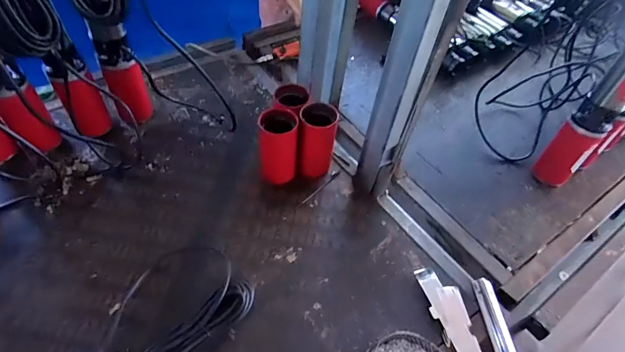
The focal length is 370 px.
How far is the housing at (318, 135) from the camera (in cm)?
80.1
